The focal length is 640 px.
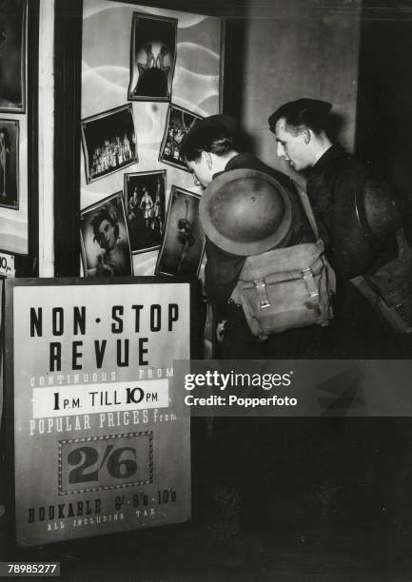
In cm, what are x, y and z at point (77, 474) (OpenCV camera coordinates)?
(-48, 69, 238)

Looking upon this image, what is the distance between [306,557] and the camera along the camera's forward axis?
2.47 metres

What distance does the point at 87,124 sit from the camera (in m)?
2.43

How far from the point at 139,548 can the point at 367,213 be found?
1.60 metres

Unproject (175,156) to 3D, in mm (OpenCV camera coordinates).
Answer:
(-124, -549, 2590)

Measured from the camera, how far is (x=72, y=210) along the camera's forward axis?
2.46m

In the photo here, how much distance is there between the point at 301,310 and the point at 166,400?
644 mm

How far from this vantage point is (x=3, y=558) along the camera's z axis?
7.71ft

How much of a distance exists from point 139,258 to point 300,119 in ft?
2.85

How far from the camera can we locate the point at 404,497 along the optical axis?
2.65 meters

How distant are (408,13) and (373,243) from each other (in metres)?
0.92

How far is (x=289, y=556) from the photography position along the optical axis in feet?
8.09

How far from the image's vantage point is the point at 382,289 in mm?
2619

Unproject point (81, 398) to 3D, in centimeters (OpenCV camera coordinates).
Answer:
(-47, 41, 241)

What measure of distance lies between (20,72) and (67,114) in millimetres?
226

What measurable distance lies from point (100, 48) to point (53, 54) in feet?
0.59

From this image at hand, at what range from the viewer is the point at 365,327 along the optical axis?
2.63 m

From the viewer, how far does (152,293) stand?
249cm
